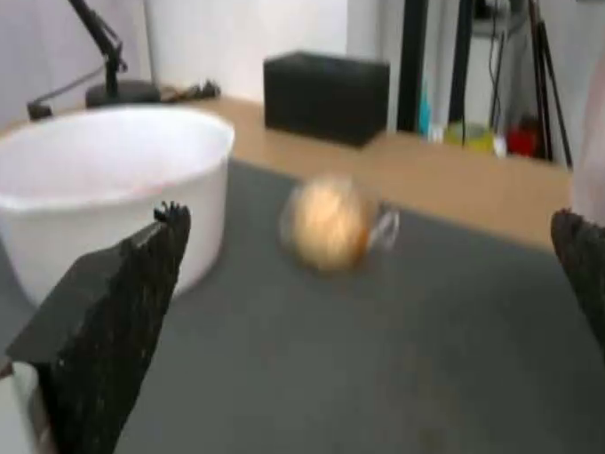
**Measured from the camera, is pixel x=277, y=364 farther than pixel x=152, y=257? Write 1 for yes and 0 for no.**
1

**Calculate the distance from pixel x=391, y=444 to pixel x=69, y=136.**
0.427 metres.

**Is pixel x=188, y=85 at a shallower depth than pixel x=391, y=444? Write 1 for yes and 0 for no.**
0

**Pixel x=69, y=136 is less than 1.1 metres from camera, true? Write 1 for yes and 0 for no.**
1

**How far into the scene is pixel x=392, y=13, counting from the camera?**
1.001 metres.

